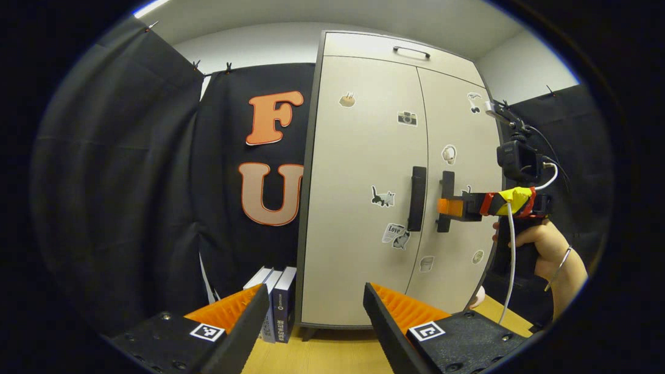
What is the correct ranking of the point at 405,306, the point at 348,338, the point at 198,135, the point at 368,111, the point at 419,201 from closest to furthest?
the point at 405,306
the point at 419,201
the point at 368,111
the point at 348,338
the point at 198,135

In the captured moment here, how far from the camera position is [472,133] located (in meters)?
0.393

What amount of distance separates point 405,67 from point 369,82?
13.1 cm

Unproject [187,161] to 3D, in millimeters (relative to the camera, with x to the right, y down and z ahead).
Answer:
(-690, -145, 743)

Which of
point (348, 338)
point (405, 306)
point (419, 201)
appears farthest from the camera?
point (348, 338)

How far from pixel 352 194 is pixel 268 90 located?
2.655 feet

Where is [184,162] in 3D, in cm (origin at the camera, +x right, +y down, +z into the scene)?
(-69.4, -14.0, 72.5)

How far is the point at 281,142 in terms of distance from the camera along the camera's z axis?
0.837 metres

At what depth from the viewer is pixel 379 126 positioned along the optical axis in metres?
0.403

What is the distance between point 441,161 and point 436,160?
0.46 inches

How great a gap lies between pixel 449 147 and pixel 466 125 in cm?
10.3

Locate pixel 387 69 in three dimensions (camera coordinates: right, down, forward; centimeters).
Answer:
(14.8, -34.5, 40.6)

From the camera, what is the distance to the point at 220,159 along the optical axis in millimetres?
820

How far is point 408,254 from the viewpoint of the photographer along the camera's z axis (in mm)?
400

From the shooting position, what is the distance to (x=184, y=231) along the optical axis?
0.714m

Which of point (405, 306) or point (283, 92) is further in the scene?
point (283, 92)

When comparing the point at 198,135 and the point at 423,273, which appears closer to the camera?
the point at 423,273

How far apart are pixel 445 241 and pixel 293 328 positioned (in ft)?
1.925

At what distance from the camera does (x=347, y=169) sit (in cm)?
40.1

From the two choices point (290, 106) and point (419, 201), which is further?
point (290, 106)

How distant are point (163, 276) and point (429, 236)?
41.13 inches

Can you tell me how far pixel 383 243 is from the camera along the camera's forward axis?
401 mm

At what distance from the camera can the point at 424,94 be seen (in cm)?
40.1
